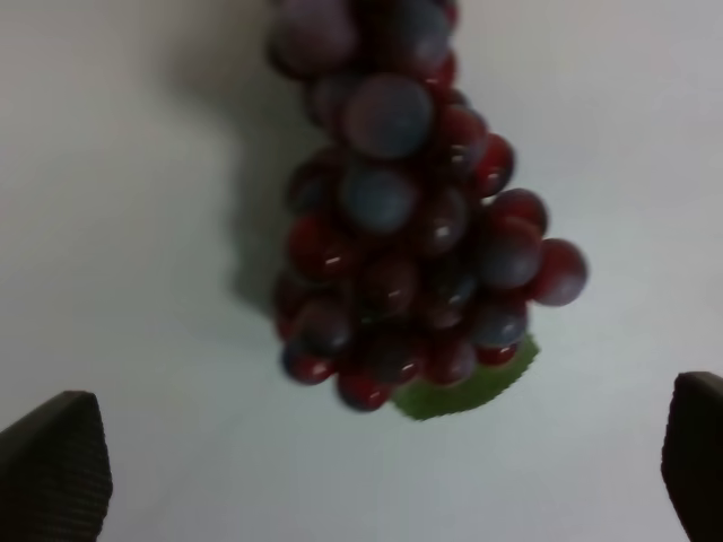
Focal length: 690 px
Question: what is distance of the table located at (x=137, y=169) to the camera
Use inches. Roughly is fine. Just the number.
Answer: 8

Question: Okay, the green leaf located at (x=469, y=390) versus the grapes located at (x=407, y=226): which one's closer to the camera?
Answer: grapes

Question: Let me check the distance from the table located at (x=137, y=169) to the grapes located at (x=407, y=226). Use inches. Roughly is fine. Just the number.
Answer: 4

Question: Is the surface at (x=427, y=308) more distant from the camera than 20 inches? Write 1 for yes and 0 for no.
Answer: 0

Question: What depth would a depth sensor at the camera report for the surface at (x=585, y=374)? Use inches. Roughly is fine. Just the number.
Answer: 11

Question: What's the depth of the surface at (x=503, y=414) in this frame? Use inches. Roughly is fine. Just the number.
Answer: 11

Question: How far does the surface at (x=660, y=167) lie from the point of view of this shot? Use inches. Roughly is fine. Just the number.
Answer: 10

